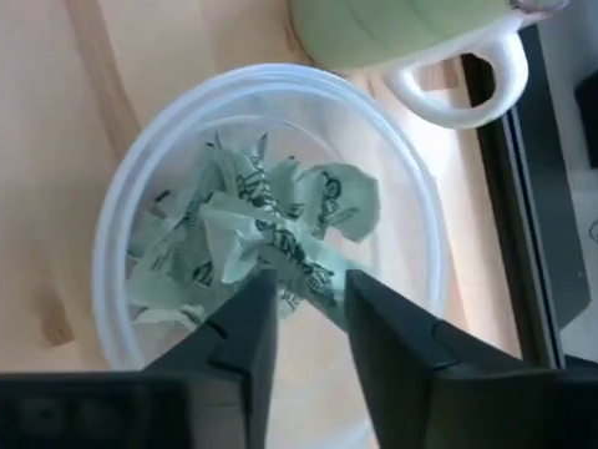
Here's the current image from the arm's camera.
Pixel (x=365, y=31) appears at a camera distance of 0.168 metres.
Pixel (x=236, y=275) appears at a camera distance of 0.117 metres.
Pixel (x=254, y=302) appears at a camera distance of 0.085 metres.
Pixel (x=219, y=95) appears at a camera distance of 0.097 metres.
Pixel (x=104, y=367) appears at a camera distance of 0.155 metres.
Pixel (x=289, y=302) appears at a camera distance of 0.122 metres.
